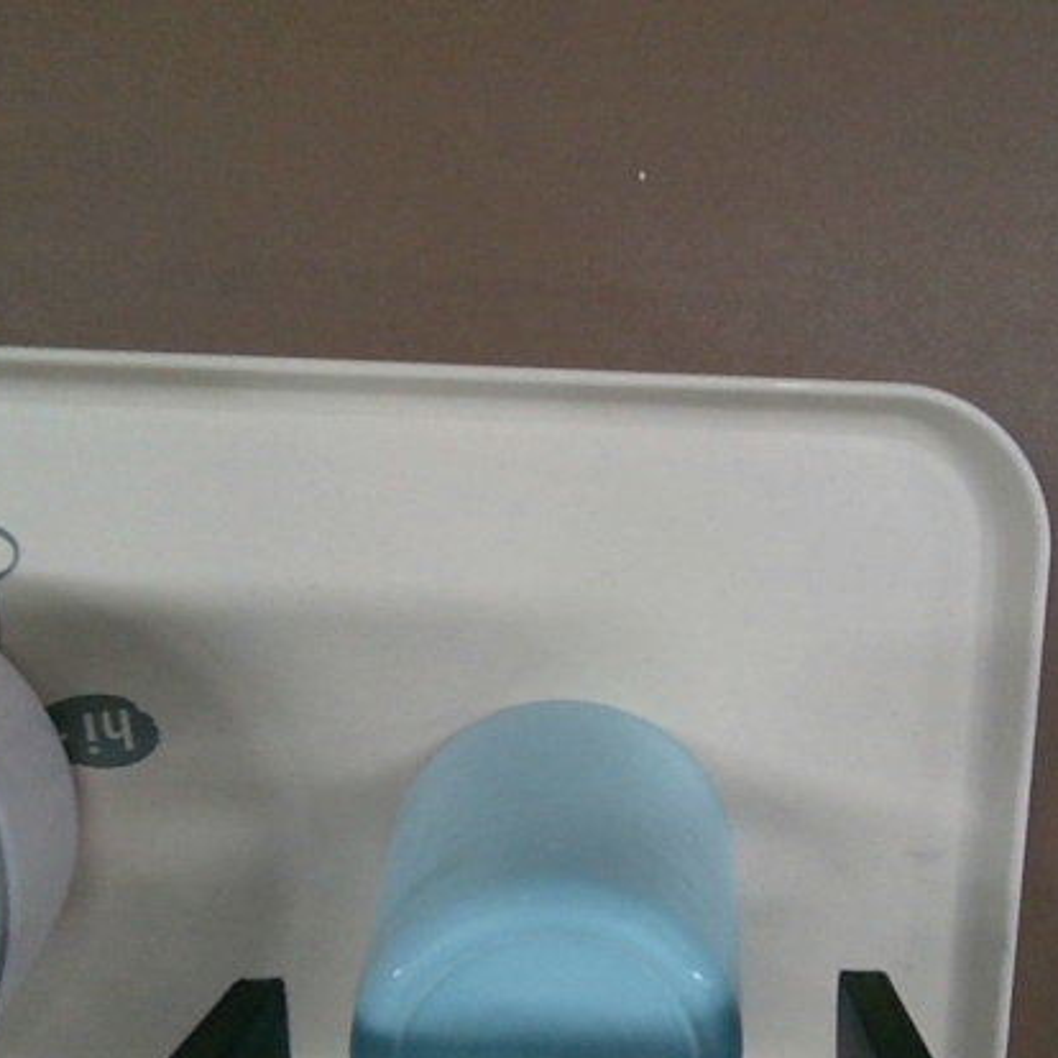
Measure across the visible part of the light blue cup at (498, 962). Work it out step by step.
Actual size: about 5.2 cm
Edges: (369, 962), (737, 962)
Size in pixels = 737 - 369 = 368 px
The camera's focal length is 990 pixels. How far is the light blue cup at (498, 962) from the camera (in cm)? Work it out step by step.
Distance from the camera = focal length * actual size / size in pixels = 990 * 5.2 / 368 = 14.0 cm
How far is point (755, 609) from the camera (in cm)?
21.5
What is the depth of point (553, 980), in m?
0.13
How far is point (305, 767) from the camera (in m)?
0.21
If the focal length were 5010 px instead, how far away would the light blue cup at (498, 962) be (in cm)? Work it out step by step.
Distance from the camera = focal length * actual size / size in pixels = 5010 * 5.2 / 368 = 70.8 cm
